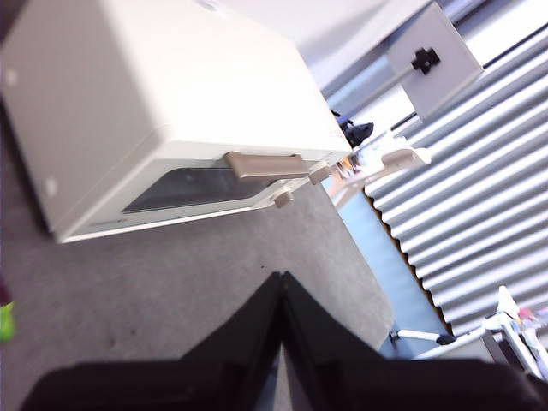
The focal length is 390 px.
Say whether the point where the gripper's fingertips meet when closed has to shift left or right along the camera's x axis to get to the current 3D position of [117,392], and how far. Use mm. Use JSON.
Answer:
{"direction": "left", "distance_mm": 23}

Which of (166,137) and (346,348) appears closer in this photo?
(346,348)

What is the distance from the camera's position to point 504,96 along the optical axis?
2553mm

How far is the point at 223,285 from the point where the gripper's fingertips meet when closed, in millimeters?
415

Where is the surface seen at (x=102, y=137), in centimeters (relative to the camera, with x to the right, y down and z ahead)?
(-14.0, -5.4, 30.6)

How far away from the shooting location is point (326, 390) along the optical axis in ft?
0.208

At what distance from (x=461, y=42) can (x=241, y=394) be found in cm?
124.2

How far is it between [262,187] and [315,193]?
36.6 centimetres

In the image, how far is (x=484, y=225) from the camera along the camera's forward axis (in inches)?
107.56

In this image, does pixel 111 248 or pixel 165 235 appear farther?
pixel 165 235

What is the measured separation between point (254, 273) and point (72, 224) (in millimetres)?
294

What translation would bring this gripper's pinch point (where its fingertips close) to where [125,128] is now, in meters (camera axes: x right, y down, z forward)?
(-0.117, -0.087, 0.168)

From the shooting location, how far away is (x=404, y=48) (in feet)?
3.954

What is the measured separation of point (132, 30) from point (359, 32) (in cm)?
110.8

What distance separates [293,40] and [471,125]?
6.607 feet

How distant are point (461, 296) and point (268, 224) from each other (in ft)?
8.765

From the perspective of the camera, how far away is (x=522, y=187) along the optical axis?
2585 mm

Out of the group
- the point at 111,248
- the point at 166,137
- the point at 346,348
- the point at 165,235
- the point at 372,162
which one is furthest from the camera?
the point at 372,162

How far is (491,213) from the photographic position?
8.861ft

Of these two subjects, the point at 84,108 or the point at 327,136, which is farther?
the point at 327,136

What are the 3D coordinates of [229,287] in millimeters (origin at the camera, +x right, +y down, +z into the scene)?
(-69, 111, 532)

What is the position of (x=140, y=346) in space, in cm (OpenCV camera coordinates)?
(-14.1, 14.2, 39.5)

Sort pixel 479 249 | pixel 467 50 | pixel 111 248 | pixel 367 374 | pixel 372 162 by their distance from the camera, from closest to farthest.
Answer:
1. pixel 367 374
2. pixel 111 248
3. pixel 467 50
4. pixel 372 162
5. pixel 479 249

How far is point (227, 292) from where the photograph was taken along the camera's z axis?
523 millimetres

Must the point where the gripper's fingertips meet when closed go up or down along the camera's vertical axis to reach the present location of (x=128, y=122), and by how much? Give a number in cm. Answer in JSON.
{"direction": "up", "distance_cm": 9.2}

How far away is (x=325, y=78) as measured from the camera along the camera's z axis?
1462 mm

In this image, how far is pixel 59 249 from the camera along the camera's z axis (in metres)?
0.383
